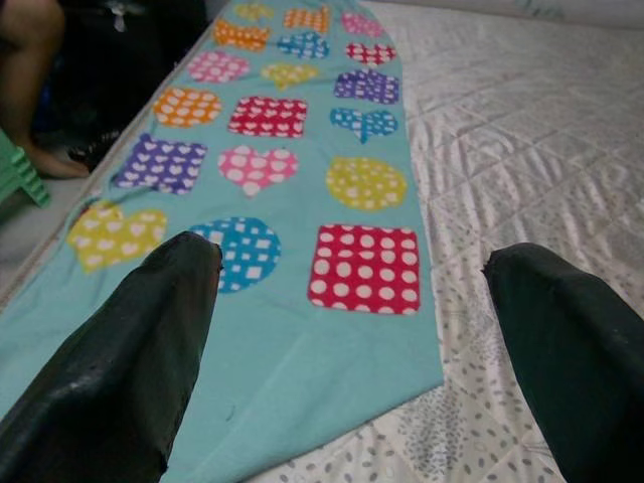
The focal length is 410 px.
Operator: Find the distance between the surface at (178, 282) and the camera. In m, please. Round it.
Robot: The camera is 0.07 metres from the surface at (178, 282).
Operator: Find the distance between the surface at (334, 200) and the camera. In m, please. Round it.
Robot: The camera is 0.59 metres from the surface at (334, 200).
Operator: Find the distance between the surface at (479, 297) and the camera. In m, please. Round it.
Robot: The camera is 0.49 metres from the surface at (479, 297).
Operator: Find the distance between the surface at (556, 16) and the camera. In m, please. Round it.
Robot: The camera is 1.23 metres from the surface at (556, 16).
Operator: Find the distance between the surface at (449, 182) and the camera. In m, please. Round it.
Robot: The camera is 0.64 metres from the surface at (449, 182).
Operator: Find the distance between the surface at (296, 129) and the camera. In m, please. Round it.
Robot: The camera is 0.72 metres from the surface at (296, 129).
